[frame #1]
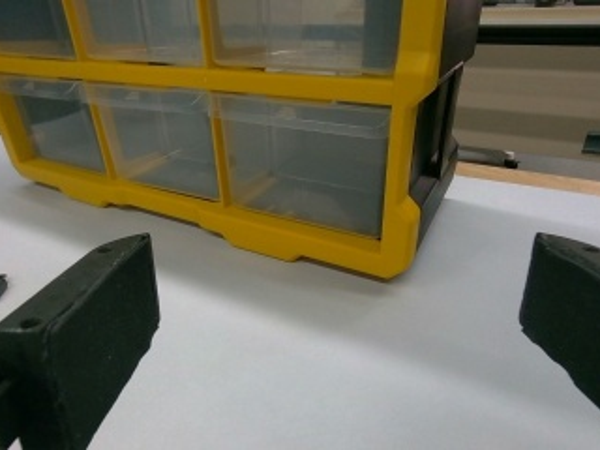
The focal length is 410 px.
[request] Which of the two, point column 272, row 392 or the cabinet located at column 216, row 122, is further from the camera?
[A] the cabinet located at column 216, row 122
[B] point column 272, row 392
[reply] [A] the cabinet located at column 216, row 122
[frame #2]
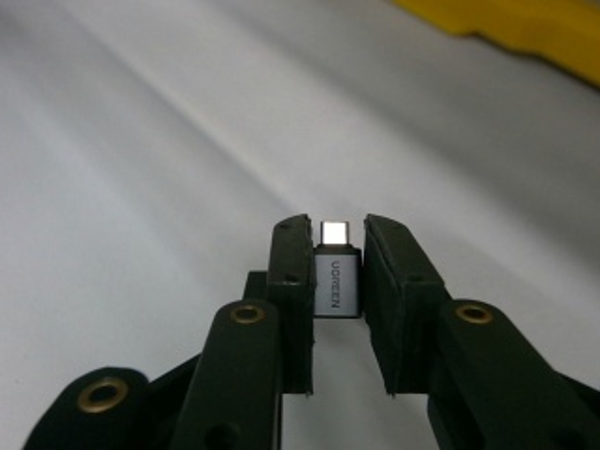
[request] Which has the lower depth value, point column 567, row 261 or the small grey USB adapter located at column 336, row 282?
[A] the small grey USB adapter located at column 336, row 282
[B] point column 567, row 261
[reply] [A] the small grey USB adapter located at column 336, row 282
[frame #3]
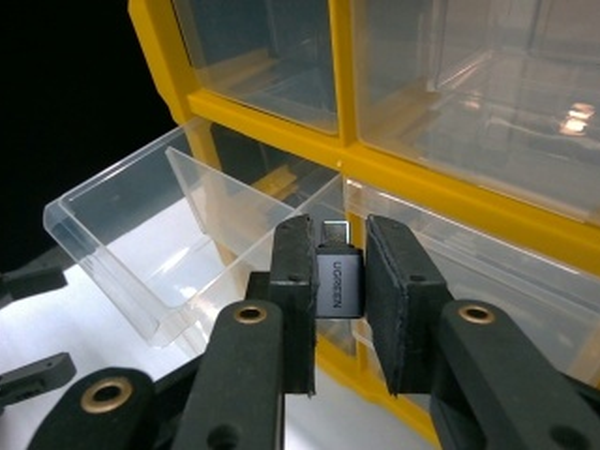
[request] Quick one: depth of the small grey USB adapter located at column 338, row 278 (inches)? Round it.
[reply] 4in
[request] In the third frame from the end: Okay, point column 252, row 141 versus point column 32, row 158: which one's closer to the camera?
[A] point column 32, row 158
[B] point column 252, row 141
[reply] [B] point column 252, row 141
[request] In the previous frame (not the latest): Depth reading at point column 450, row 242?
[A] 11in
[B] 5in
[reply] [B] 5in
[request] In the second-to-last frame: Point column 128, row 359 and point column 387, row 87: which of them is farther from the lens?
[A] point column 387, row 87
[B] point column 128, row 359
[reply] [A] point column 387, row 87
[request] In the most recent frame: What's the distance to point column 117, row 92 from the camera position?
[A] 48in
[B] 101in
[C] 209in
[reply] [A] 48in
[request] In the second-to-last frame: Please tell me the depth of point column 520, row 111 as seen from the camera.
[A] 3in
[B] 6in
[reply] [B] 6in
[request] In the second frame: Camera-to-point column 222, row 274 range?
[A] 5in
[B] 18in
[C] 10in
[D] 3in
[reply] [A] 5in
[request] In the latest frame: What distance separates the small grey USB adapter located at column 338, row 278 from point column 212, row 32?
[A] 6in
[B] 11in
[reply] [A] 6in
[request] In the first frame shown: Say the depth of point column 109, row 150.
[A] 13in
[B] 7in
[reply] [A] 13in
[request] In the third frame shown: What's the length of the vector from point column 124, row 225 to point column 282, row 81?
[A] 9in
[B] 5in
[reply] [B] 5in
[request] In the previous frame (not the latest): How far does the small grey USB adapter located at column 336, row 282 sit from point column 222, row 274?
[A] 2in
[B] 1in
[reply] [A] 2in
